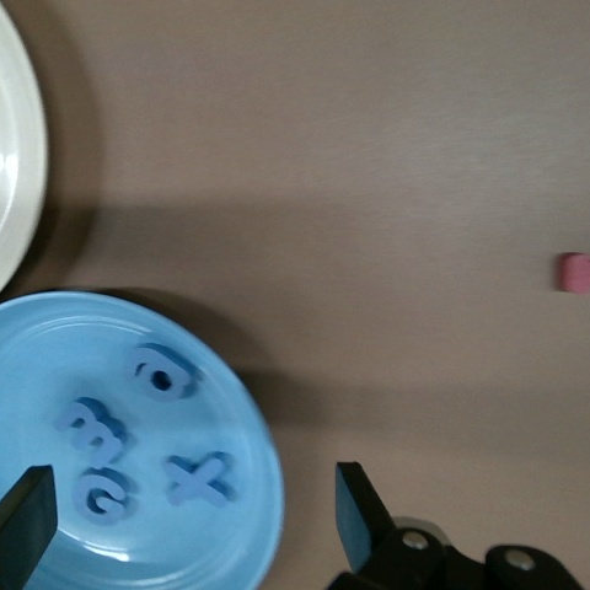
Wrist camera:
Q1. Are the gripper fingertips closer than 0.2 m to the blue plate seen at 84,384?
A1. Yes

